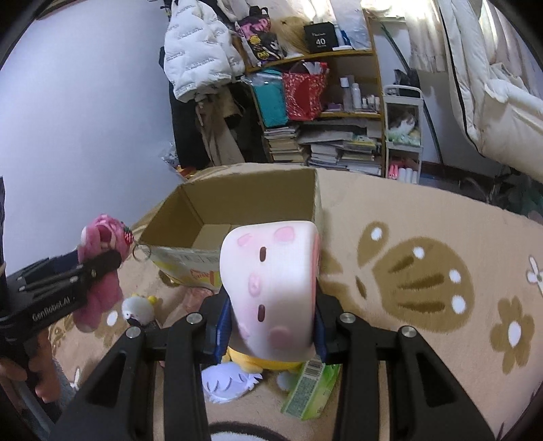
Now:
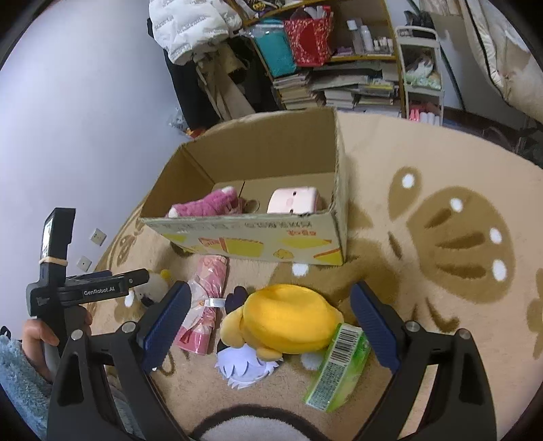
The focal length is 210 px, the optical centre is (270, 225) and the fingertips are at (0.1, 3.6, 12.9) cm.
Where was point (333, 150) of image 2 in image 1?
[311, 205]
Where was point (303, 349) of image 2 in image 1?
[281, 366]
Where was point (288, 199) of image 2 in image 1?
[272, 235]
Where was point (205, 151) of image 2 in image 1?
[200, 194]
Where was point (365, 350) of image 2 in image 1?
[334, 368]
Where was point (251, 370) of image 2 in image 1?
[233, 385]
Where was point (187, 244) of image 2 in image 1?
[177, 274]
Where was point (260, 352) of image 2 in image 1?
[243, 367]
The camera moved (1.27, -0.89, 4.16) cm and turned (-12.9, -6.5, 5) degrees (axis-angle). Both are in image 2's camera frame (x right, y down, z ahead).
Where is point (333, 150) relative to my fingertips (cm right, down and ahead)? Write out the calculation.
Same point in image 1: (311, 205)
Lens distortion: small
Corrected for the turn = (311, 205) rotated by (12.9, 6.5, -5) degrees = (335, 149)
Parallax in x = 335 - 333 = 2 px, too small to triangulate
Estimated depth ~ 25.3 cm
Right of the camera ~ 8.2 cm
Down from the camera ~ -9.8 cm
Offset = (right, down, depth) - fingertips = (8.2, -9.8, 25.3) - (0.1, 3.6, 12.9) = (8.1, -13.4, 12.4) cm
Would closing now pinch that exact spot? no
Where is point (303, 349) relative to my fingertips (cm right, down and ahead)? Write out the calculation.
Same point in image 1: (281, 366)
Lens distortion: too large to triangulate
Estimated depth ~ 13.9 cm
Right of the camera ~ 2.5 cm
Down from the camera ~ 9.5 cm
Offset = (right, down, depth) - fingertips = (2.5, 9.5, 13.9) - (0.1, 3.6, 12.9) = (2.4, 5.9, 1.0) cm
Would closing now pinch that exact spot? no
